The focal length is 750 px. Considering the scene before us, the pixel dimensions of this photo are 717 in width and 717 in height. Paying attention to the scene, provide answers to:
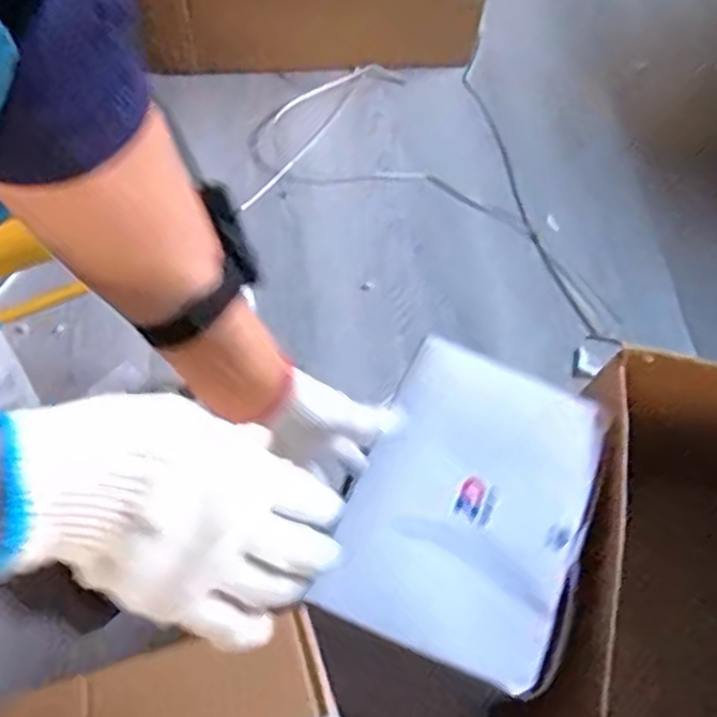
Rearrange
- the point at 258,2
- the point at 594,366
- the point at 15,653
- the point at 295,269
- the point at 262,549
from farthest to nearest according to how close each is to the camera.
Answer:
the point at 258,2 > the point at 295,269 > the point at 594,366 > the point at 15,653 > the point at 262,549

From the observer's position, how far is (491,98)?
4.490 feet

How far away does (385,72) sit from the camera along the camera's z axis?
131.1cm

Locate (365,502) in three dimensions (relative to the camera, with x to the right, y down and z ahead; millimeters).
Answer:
(6, 120, 629)

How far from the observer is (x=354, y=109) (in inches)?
50.88

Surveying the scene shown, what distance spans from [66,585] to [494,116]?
102.7 cm

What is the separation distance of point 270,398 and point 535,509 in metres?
0.28

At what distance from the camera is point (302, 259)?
3.945 ft

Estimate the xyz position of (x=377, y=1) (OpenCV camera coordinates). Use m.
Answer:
(0.036, -0.681, 1.431)

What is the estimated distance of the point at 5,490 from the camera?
0.952 feet

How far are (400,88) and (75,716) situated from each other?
1.16 metres

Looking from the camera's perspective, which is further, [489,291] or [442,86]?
[442,86]

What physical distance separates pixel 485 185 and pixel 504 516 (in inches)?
29.41

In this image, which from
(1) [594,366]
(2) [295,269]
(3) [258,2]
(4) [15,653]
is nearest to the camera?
(4) [15,653]

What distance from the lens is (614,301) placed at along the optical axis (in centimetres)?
114.8

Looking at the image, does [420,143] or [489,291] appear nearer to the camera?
[489,291]

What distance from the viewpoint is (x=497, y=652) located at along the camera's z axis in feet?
1.92

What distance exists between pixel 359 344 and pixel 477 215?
29.7cm

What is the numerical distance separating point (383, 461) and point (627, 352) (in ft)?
0.86

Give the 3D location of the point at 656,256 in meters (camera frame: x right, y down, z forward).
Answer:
(0.478, -0.164, 1.203)

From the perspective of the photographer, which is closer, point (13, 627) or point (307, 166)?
point (13, 627)

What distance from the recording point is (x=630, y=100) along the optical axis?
60.08 inches

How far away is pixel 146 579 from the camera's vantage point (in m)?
0.33
